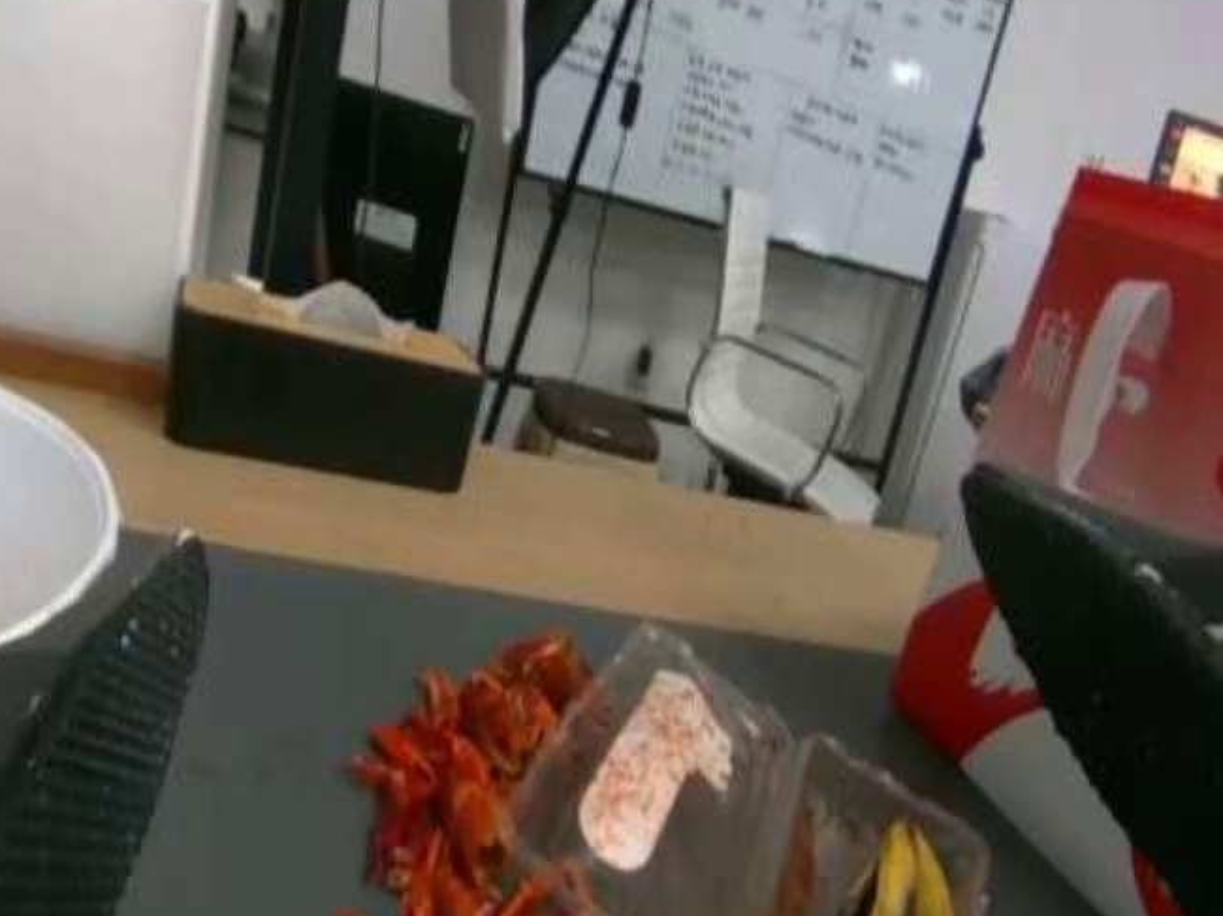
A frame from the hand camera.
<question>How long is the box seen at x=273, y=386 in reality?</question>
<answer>In the real world, the longest dimension of the box seen at x=273, y=386 is about 225 mm.</answer>
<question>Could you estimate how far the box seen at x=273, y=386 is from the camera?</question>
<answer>From where the picture was taken, the box seen at x=273, y=386 is about 666 mm away.</answer>
